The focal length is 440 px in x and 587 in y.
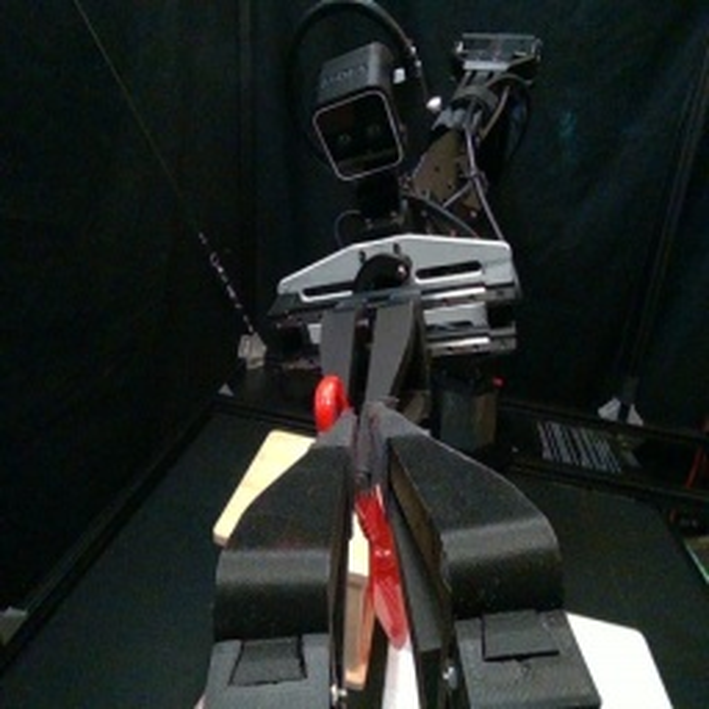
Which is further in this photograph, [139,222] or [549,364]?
[549,364]

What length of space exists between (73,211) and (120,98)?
12.2 cm

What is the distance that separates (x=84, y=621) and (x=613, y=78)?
2.996 feet

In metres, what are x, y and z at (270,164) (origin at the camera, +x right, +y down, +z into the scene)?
(-0.156, -0.265, 0.795)

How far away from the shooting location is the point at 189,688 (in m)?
0.394

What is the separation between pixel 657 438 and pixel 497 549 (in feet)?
2.886

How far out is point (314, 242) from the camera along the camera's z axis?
2.723 ft

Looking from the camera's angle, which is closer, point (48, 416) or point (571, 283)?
point (48, 416)

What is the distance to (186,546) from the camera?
20.34 inches

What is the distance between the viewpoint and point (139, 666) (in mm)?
405

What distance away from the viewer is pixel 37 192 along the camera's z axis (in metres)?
0.400

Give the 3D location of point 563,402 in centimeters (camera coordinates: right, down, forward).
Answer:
(40.5, 6.7, 84.0)

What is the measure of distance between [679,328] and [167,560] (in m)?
0.871

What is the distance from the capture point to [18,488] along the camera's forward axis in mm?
408

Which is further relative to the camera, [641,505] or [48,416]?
[641,505]

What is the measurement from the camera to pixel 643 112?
27.43 inches

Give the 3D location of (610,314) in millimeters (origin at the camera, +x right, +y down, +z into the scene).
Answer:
(464, -58, 783)

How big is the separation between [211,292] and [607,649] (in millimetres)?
653

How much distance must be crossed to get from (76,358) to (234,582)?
0.482 metres

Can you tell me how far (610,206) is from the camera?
738 millimetres

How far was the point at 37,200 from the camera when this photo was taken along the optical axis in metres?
0.401
